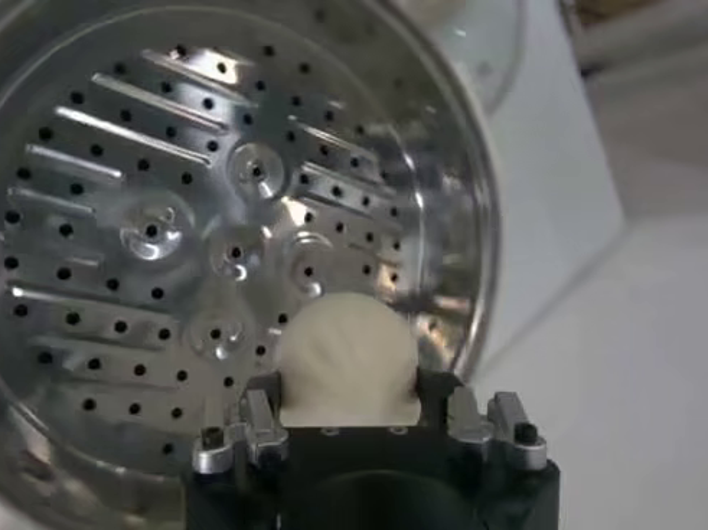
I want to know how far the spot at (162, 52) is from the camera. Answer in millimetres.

258 millimetres

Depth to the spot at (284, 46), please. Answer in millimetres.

291 millimetres

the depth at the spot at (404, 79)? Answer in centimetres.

28.1 centimetres

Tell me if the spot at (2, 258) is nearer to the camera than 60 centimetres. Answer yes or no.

Yes

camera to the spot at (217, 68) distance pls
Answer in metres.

0.274 metres

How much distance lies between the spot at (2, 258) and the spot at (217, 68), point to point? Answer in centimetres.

15.5 centimetres

